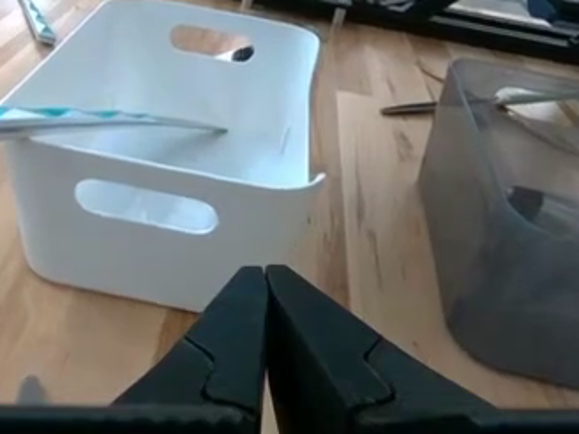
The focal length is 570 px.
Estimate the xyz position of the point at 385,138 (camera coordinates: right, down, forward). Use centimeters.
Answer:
(7.2, -6.1, 45.4)

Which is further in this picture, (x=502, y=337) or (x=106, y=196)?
(x=106, y=196)

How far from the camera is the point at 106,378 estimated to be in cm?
22.7

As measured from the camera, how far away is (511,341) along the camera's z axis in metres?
0.269

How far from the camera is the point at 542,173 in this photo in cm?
42.6

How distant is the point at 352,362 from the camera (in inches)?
2.75

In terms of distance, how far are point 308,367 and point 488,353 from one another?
22.5 cm

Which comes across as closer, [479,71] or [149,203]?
[149,203]

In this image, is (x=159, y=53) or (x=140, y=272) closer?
(x=140, y=272)

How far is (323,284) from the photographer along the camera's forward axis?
30.2cm

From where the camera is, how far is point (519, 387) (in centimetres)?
27.7

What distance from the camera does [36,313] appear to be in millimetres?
243

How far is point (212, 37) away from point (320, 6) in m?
0.165

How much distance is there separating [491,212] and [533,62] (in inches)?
20.04

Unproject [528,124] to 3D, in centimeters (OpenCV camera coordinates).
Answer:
(16.1, -6.4, 41.0)

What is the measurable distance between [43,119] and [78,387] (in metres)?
0.107

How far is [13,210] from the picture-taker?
0.955 feet

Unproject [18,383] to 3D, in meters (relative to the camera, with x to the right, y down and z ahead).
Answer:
(-0.107, 0.066, 0.215)

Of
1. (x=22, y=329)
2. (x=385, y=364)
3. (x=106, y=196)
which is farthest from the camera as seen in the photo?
(x=106, y=196)

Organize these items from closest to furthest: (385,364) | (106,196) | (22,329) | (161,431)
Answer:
(161,431) < (385,364) < (22,329) < (106,196)

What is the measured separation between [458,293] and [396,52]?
404 millimetres

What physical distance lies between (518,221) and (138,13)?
0.866 ft

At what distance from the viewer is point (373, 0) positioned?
26.73 inches
